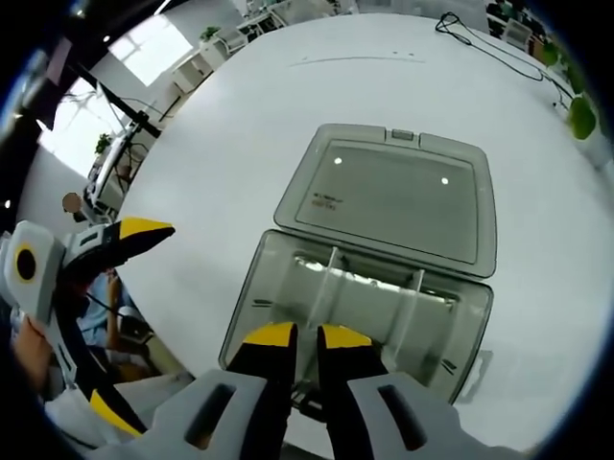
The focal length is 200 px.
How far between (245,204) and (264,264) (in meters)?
0.104

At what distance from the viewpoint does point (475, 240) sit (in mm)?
106

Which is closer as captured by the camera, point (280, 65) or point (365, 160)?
point (365, 160)

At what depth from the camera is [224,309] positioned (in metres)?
0.187

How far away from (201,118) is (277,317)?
465mm

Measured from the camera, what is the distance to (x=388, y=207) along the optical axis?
0.140 meters

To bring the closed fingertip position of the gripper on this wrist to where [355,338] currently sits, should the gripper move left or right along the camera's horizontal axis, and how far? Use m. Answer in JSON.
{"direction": "right", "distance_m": 0.020}

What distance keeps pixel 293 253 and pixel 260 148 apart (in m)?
0.159

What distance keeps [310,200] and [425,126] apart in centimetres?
16.1

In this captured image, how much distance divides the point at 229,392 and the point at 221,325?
14.8 centimetres

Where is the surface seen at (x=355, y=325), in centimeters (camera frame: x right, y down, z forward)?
(3.7, 7.0, 14.2)

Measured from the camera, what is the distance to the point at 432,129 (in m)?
0.173

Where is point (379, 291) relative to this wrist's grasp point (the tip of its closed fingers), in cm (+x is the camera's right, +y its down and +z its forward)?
(5.1, -1.8, 1.9)

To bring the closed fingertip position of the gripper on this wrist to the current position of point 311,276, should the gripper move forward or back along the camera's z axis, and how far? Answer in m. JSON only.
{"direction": "forward", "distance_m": 0.042}

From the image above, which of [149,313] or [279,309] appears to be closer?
[279,309]

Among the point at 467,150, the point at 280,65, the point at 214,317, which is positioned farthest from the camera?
the point at 280,65

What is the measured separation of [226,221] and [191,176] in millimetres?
147

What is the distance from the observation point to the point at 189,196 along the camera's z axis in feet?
0.895

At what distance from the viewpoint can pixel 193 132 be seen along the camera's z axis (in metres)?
0.361

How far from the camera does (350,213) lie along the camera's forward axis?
0.478 feet

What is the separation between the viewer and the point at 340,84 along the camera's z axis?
247 millimetres

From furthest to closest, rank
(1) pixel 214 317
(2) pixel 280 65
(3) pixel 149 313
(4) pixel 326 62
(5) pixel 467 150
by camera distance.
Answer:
(2) pixel 280 65
(4) pixel 326 62
(3) pixel 149 313
(1) pixel 214 317
(5) pixel 467 150

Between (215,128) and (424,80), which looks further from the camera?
(215,128)

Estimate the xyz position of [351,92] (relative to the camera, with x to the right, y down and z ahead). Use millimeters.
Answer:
(62, -202, 233)

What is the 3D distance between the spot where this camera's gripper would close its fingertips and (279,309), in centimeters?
4.9

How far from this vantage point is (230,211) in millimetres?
227

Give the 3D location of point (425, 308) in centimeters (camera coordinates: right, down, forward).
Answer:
(8.9, 5.5, 12.7)
